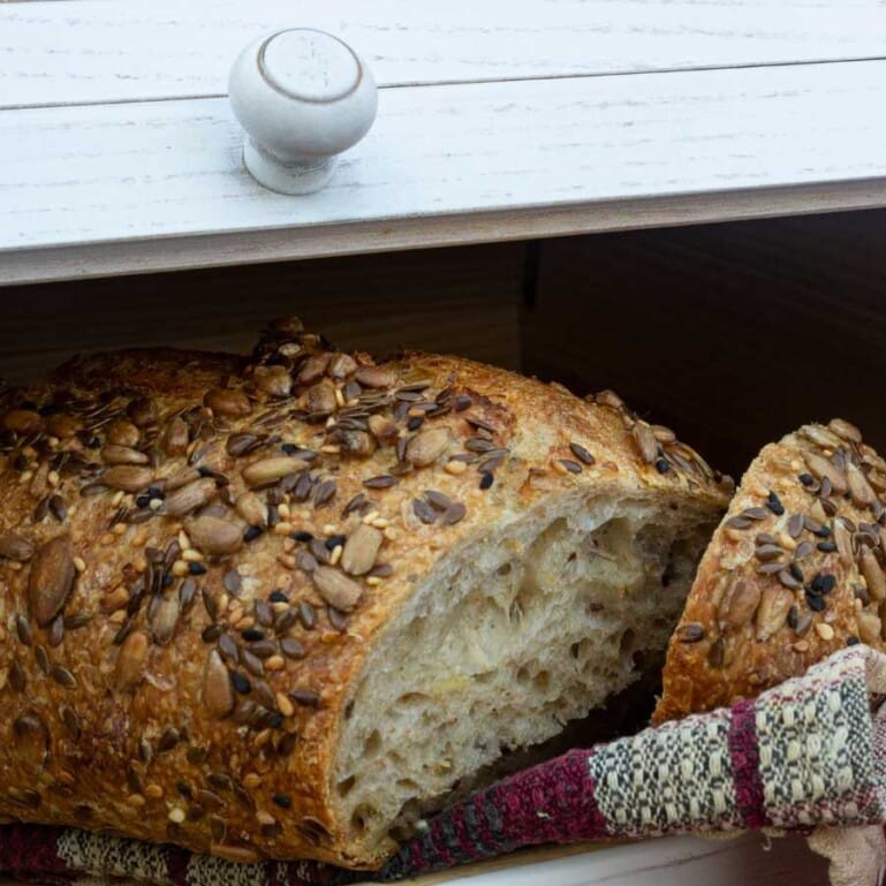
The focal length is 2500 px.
the wooden knob @ (x=300, y=106) camera distance: 43.2 cm
the sunflower seed @ (x=51, y=580) observed depth: 49.0 cm
estimated depth of the bread slice interior @ (x=510, y=650): 49.2 cm
distance the wooden knob @ (x=300, y=106) to the bread slice interior @ (x=510, y=650): 11.8 cm
the sunflower seed @ (x=51, y=580) to point (x=576, y=604) dist: 10.4 cm
camera depth of point (x=573, y=422): 49.7 cm
point (x=527, y=682) depth value: 50.1 cm
measured depth of point (x=576, y=604): 50.2 cm
